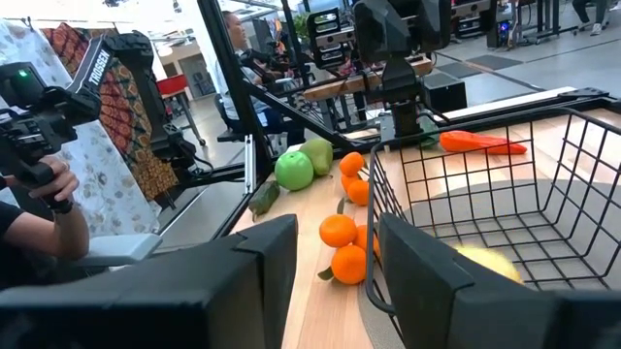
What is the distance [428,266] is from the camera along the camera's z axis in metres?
0.07

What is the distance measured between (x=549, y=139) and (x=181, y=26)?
456.0cm

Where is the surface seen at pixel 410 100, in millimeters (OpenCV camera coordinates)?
(206, -149, 639)

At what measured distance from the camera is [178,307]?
0.04 meters

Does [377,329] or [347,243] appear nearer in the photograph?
[377,329]

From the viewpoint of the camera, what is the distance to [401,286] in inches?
3.36

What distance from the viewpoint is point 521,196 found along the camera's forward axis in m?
0.42

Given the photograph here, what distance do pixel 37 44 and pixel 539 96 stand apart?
277.3 cm

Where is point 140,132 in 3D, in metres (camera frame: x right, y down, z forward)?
(-1.484, -0.365, 2.756)

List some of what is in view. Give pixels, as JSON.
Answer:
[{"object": "orange carrot", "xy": [482, 143]}]

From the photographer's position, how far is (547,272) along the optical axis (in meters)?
0.30

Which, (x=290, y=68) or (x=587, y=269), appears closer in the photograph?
(x=587, y=269)

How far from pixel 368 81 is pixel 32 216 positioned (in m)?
1.52

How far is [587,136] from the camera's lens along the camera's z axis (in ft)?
1.69

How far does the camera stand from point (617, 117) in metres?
0.54

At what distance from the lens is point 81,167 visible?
2193 mm

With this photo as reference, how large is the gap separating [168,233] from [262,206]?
2248mm

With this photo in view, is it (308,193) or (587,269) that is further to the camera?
(308,193)
